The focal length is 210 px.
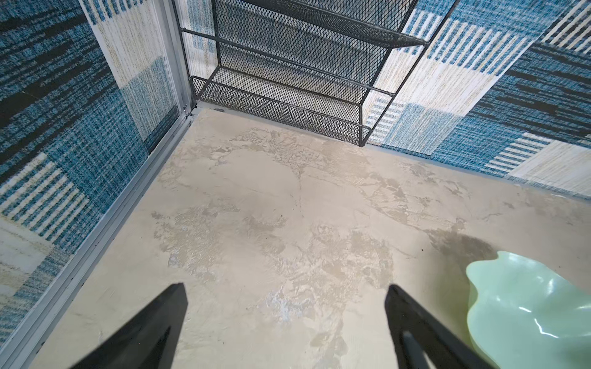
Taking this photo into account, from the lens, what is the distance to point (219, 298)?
0.906ft

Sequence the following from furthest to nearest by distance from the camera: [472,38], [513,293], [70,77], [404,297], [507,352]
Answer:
1. [472,38]
2. [513,293]
3. [507,352]
4. [70,77]
5. [404,297]

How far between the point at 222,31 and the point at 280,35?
0.114 meters

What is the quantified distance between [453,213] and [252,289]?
425 mm

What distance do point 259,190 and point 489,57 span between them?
0.478m

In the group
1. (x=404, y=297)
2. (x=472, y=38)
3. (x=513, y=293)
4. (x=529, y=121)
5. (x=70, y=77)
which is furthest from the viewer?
(x=529, y=121)

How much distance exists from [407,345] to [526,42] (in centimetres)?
53.4

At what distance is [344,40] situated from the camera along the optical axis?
38.7 cm

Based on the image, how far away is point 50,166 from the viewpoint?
26.5 cm

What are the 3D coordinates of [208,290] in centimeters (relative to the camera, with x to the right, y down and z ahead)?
(-10.3, 14.1, 27.9)

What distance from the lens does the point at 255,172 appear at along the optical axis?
407 millimetres

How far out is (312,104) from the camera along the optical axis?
0.434 meters

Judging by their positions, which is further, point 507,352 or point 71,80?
point 507,352

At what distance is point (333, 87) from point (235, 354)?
45.9 centimetres

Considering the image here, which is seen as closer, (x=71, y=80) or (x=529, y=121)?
(x=71, y=80)

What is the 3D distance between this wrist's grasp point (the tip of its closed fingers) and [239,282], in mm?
224

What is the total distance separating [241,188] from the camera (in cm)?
38.2

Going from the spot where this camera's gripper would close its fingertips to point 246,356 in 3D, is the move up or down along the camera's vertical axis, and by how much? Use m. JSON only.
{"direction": "down", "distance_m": 0.147}

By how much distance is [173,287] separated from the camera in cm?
9.0

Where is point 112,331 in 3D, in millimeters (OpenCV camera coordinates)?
(-201, 167, 240)

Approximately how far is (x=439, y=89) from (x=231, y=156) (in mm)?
452

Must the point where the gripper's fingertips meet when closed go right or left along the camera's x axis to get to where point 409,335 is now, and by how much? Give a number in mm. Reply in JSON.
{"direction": "right", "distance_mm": 48}

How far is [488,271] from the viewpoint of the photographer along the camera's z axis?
300mm

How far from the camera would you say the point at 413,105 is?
461 mm

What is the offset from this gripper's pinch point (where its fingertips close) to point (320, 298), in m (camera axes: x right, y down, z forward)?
(0.051, 0.109, 0.200)

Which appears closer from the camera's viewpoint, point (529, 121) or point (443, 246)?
point (443, 246)

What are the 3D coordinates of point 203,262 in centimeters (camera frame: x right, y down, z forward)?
(-11.8, 11.3, 29.8)
